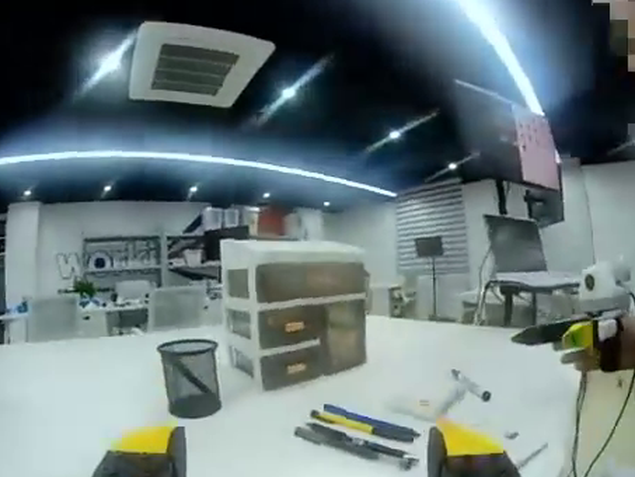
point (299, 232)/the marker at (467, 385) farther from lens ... Point (299, 232)
